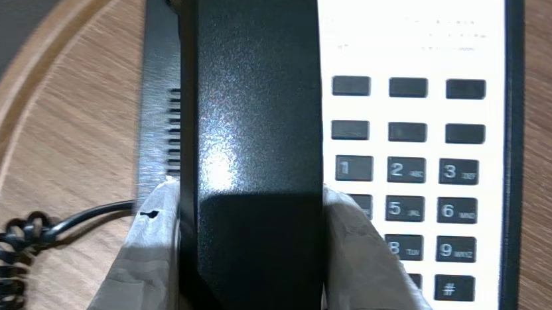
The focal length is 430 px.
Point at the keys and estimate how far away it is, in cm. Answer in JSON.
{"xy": [407, 171], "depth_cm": 16.6}
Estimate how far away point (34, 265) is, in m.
0.213
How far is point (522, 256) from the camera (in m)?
0.204
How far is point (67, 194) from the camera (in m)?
0.217
